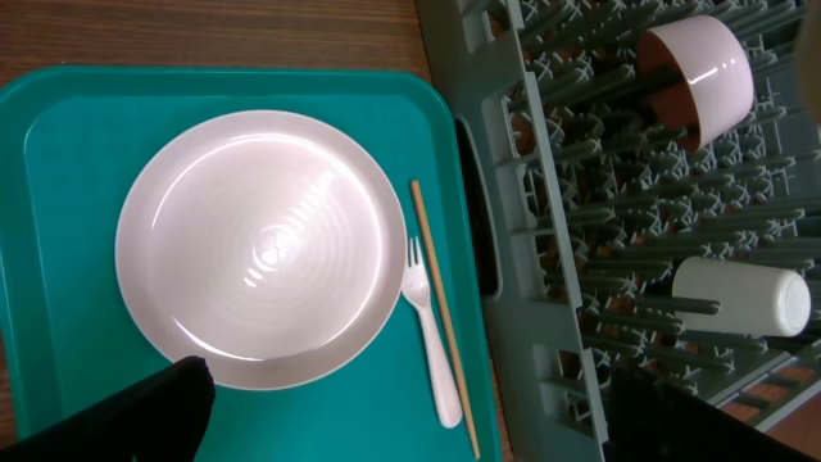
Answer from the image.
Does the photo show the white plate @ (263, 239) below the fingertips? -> No.
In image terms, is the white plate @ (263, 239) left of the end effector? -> Yes.
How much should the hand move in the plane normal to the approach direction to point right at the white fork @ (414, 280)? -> 3 mm right; 107 mm down.
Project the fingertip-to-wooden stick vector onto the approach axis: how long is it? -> About 250 mm.
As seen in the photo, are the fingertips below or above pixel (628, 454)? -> Above.
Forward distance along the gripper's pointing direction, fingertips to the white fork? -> About 209 mm.
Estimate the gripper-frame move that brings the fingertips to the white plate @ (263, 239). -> 103 mm left; 60 mm down; 187 mm forward.
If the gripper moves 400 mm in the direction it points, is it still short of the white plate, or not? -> No.
